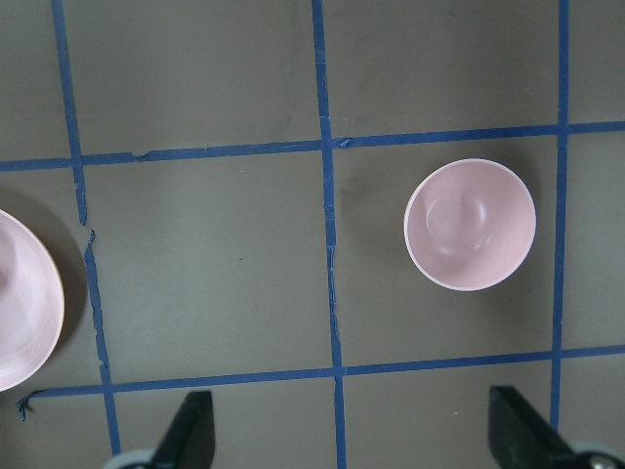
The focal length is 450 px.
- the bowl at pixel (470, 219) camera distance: 454 millimetres
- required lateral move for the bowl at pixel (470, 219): right
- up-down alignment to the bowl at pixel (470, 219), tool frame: up 43 millimetres
